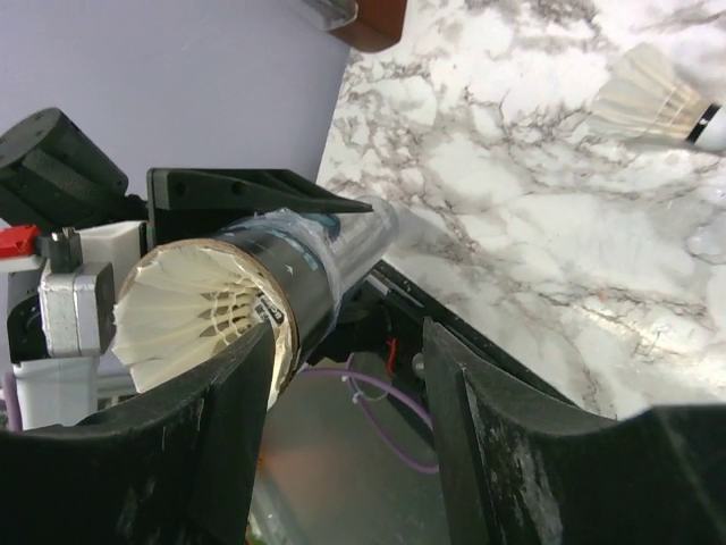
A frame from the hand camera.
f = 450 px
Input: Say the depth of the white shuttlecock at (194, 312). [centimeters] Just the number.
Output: 16.1
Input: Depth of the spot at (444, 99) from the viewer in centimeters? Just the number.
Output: 49.3
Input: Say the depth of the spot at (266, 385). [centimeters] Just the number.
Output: 13.7
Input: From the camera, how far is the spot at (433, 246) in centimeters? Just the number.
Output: 50.4
